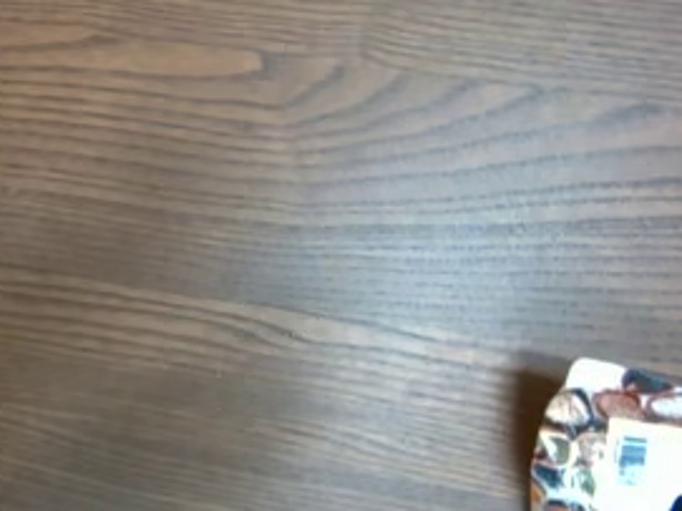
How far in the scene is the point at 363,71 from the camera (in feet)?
1.34

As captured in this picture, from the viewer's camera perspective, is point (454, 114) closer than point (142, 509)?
No

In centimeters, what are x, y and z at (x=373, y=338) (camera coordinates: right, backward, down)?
(1.3, -40.2, 4.0)

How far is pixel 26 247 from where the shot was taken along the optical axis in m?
0.39

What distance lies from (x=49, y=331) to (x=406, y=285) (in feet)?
0.57

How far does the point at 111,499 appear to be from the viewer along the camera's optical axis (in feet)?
1.26

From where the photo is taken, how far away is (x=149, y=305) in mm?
391

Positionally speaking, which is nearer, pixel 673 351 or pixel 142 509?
pixel 142 509

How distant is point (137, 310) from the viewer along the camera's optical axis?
15.38 inches

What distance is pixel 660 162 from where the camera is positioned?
42.0 cm

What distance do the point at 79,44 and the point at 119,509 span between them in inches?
9.15

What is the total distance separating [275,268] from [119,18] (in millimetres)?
148

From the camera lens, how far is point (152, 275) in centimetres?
39.2

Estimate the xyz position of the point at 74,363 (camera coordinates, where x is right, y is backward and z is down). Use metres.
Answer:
(-0.131, -0.386, 0.053)

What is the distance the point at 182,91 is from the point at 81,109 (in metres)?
0.05

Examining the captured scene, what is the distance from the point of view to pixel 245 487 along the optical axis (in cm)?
39.1

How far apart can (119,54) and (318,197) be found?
0.12 m

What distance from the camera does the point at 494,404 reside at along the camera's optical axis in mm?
406

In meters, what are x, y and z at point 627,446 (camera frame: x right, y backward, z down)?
(0.120, -0.385, 0.083)

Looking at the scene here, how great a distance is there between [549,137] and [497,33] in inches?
2.19
